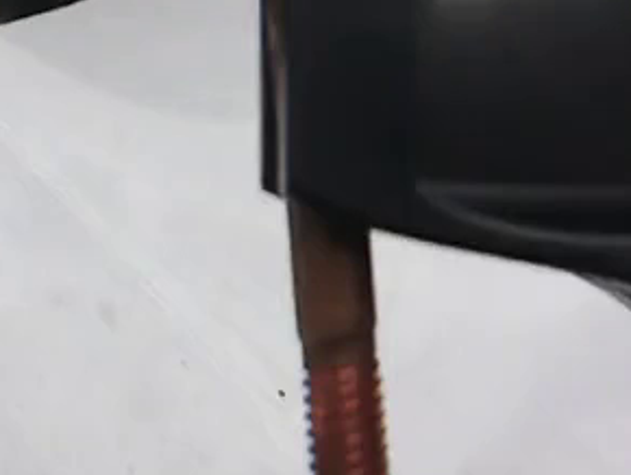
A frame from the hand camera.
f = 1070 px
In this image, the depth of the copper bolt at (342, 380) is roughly 101 mm.
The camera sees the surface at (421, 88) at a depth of 94 mm.
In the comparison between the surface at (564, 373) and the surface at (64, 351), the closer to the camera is the surface at (64, 351).
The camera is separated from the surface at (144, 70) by 559 mm.
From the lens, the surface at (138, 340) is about 413 mm away.
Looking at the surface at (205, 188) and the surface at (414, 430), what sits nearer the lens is the surface at (414, 430).
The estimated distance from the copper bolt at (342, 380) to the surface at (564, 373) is 379 mm.
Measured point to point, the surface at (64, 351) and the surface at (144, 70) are 205 mm apart.
